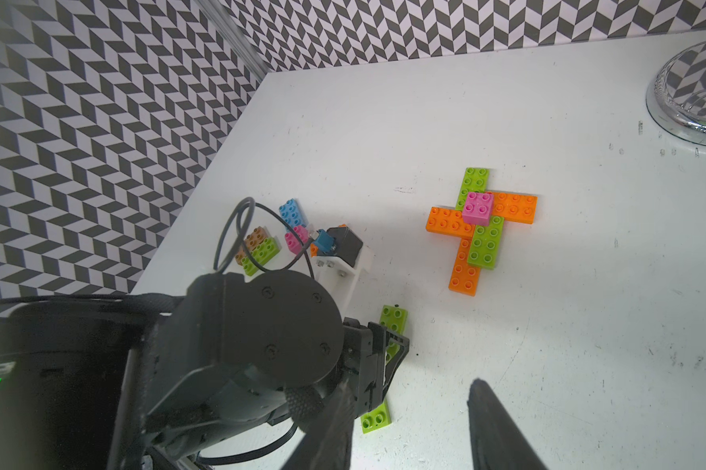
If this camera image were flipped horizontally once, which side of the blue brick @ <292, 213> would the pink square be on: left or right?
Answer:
left
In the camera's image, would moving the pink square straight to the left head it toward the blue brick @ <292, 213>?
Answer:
yes
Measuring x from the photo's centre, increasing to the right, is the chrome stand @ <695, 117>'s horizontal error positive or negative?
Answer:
positive
